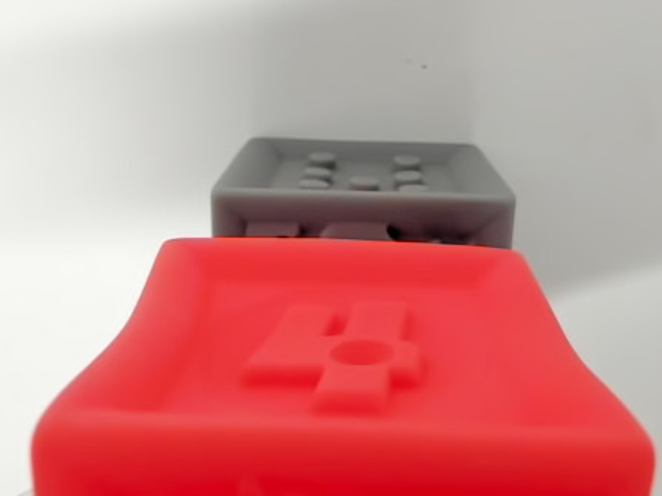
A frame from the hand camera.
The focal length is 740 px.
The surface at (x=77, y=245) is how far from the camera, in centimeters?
The camera is 19.4 centimeters from the surface at (x=77, y=245).
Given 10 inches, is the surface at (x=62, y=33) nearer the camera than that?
yes
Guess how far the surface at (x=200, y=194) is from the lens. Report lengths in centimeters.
Its depth is about 18.8 centimeters.
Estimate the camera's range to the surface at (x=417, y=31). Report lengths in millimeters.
The depth is 173 millimeters.
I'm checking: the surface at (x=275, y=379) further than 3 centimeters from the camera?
yes
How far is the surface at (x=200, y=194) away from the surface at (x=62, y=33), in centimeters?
My estimate is 4.9 centimeters.
